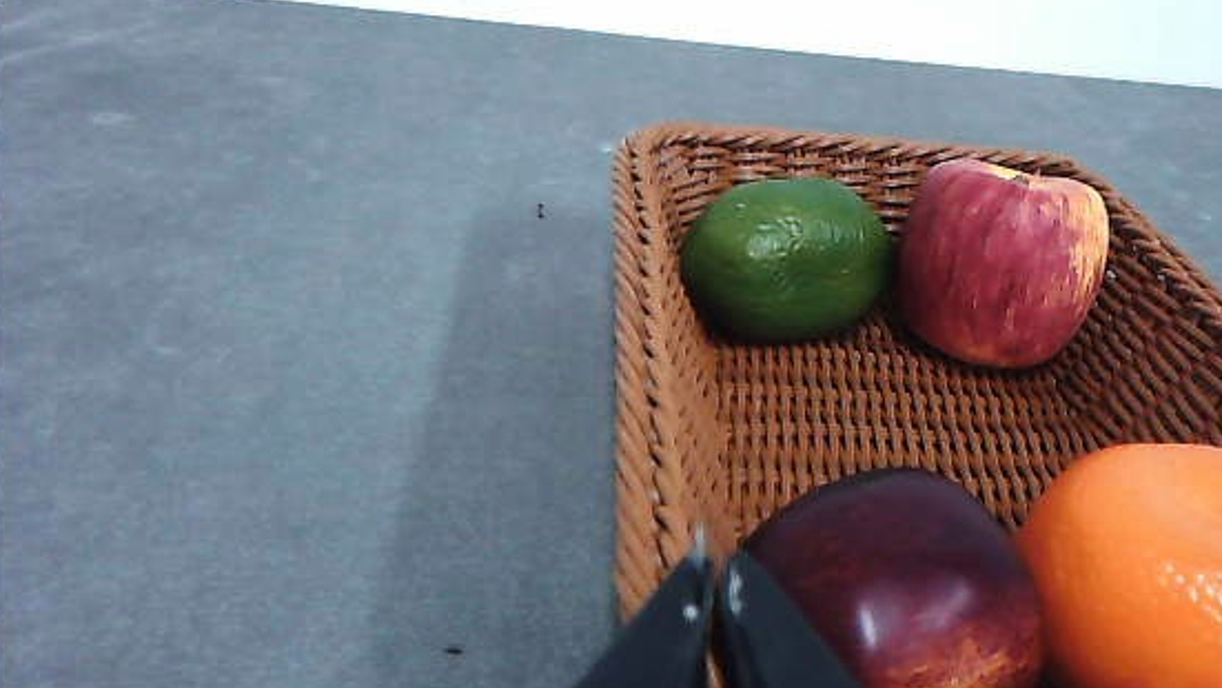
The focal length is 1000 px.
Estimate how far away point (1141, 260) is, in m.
0.36
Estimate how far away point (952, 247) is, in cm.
34.1
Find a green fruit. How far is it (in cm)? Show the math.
Location: (786, 256)
Edge pixels: (787, 178), (787, 342)
Span in the image = 342 − 178 = 164 px
Physical span ≈ 5.8 cm
Depth = focal length × physical span / span in the image = 1000 × 5.8 / 164 = 35.4 cm
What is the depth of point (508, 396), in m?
0.34
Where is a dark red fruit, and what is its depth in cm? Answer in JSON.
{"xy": [919, 598], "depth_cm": 19.5}
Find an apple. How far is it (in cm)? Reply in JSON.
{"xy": [1001, 262], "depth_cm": 33.4}
